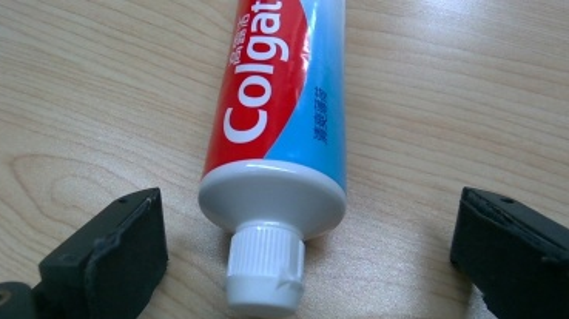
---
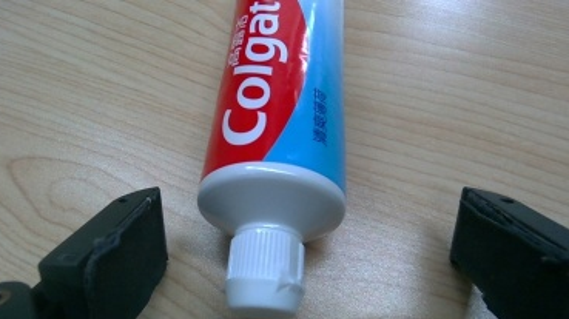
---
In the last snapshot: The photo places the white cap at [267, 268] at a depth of 7 centimetres.
